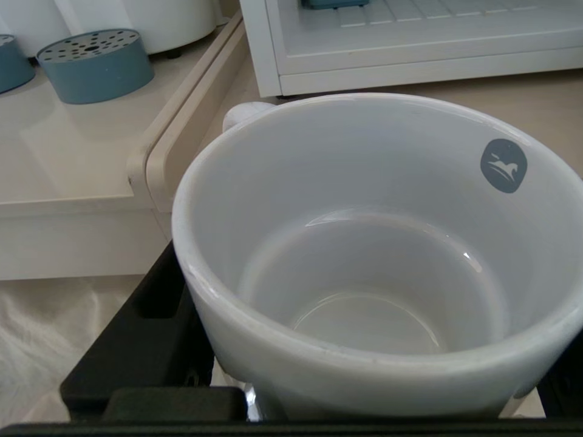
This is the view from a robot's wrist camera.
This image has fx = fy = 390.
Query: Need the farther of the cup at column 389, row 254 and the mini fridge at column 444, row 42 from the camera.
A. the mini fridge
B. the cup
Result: A. the mini fridge
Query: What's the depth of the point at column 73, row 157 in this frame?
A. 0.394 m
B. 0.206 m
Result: A. 0.394 m
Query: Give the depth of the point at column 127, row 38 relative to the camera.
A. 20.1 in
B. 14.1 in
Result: A. 20.1 in
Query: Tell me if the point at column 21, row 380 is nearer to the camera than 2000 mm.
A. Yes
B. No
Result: A. Yes
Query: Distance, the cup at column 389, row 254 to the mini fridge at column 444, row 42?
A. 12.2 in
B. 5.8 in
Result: A. 12.2 in
